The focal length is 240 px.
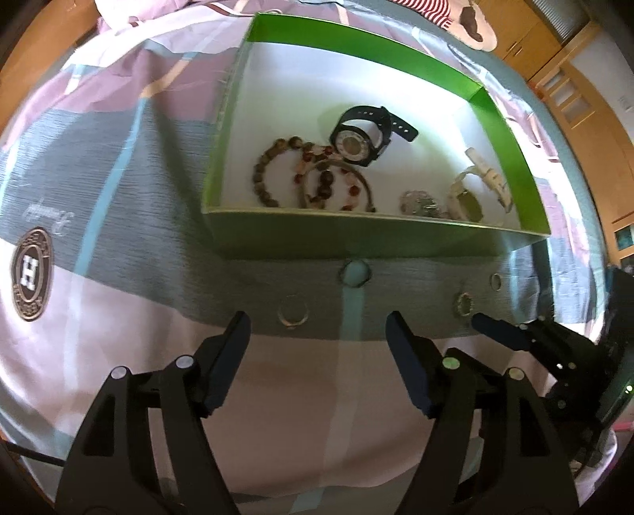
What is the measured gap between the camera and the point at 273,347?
0.456ft

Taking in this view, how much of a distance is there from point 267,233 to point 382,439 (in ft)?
0.544

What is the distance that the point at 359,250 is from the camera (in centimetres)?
14.5

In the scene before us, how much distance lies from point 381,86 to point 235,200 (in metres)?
0.211

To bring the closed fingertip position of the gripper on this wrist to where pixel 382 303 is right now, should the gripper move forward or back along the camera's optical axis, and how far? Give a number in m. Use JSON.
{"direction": "forward", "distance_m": 0.035}

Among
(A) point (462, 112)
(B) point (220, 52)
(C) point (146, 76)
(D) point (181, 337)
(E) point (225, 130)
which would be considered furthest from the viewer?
(A) point (462, 112)

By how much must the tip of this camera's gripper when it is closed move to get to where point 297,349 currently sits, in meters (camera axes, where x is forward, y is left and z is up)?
(0.012, 0.012, -0.025)

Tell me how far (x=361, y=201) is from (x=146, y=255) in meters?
0.159

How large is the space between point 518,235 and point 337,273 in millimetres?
143

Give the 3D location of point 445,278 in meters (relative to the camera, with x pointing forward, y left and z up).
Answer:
(0.186, -0.109, -0.023)

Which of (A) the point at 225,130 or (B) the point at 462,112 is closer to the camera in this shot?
(A) the point at 225,130

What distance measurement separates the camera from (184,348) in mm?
124

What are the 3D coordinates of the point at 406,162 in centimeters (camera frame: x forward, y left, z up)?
(20.9, -8.5, 8.5)

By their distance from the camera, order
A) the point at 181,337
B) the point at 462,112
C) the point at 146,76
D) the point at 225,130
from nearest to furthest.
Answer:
the point at 225,130 → the point at 181,337 → the point at 146,76 → the point at 462,112

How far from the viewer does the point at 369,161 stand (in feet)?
0.583

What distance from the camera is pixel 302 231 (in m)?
0.107

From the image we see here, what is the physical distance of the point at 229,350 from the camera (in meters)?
0.087

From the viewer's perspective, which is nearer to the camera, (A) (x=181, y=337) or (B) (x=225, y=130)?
(B) (x=225, y=130)

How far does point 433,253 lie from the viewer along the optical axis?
0.561ft

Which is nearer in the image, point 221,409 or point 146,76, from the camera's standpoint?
point 221,409

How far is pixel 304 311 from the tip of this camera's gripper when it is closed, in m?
0.021

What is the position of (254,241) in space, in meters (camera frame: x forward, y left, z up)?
(0.115, 0.030, 0.005)

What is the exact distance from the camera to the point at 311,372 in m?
0.140

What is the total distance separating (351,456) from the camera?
128mm

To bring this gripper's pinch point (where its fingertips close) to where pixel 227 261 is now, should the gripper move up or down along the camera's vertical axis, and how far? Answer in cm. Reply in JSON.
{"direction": "up", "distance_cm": 2.9}

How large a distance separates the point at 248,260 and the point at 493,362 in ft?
0.809

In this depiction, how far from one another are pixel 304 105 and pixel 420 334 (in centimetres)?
21.9
